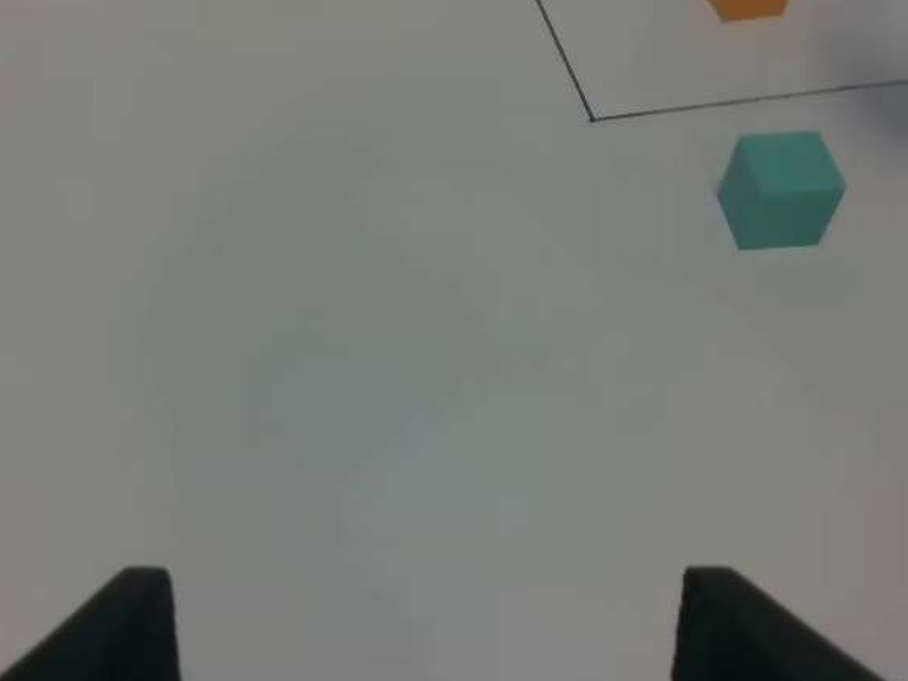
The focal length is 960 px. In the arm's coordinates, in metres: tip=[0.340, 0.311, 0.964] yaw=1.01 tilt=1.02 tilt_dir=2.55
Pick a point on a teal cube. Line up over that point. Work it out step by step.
Teal cube: pixel (783, 186)
Going straight down, the gripper lands: below the picture
Gap right in the picture ≈ 0.188 m
Gap up in the picture ≈ 0.284 m
Picture right, in the arm's axes = (cos(yaw), sin(yaw)) = (cos(1.01), sin(1.01)) = (0.532, 0.847)
Picture up, in the arm's axes = (-sin(yaw), cos(yaw)) = (-0.847, 0.532)
Move = gap right * picture right + gap up * picture up = 0.188 * (0.532, 0.847) + 0.284 * (-0.847, 0.532) = (-0.141, 0.310) m
Goal = tip + move = (0.340, 0.311) + (-0.141, 0.310) = (0.199, 0.621) m
Length of the move = sqrt((-0.141)^2 + 0.310^2) = 0.341 m
Already lined up (within 0.02 m)? 0.341 >= 0.02, so no
